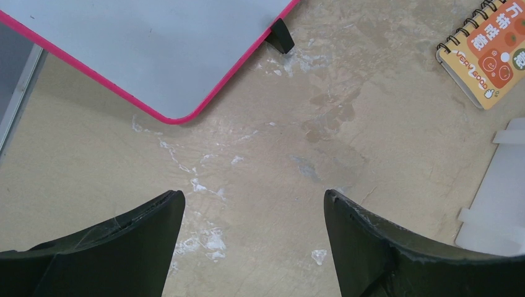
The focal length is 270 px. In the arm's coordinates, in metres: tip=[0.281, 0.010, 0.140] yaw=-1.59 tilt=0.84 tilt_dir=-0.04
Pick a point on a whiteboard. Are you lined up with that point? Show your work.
Whiteboard: pixel (163, 49)
Going straight down, the gripper lands at: (255, 176)
Error right in the image ≈ -0.071 m
Error up in the image ≈ 0.103 m
Image right, in the arm's axes = (cos(yaw), sin(yaw)) = (cos(-1.59), sin(-1.59)) = (-0.019, -1.000)
Image up, in the arm's axes = (-sin(yaw), cos(yaw)) = (1.000, -0.019)
Move = error right * image right + error up * image up = -0.071 * (-0.019, -1.000) + 0.103 * (1.000, -0.019) = (0.104, 0.069) m
Target = tip + move = (0.281, 0.010) + (0.104, 0.069) = (0.385, 0.079) m
Length of the move = sqrt(0.104^2 + 0.069^2) = 0.125 m
Lined up (within 0.02 m)? 0.125 >= 0.02, so no
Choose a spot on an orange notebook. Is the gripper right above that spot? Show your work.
Orange notebook: pixel (480, 55)
Going straight down, the gripper lands at: (255, 176)
Error right in the image ≈ 0.226 m
Error up in the image ≈ 0.122 m
Image right, in the arm's axes = (cos(yaw), sin(yaw)) = (cos(-1.59), sin(-1.59)) = (-0.019, -1.000)
Image up, in the arm's axes = (-sin(yaw), cos(yaw)) = (1.000, -0.019)
Move = error right * image right + error up * image up = 0.226 * (-0.019, -1.000) + 0.122 * (1.000, -0.019) = (0.118, -0.228) m
Target = tip + move = (0.281, 0.010) + (0.118, -0.228) = (0.399, -0.218) m
Length of the move = sqrt(0.118^2 + (-0.228)^2) = 0.257 m
Lined up (within 0.02 m)? 0.257 >= 0.02, so no
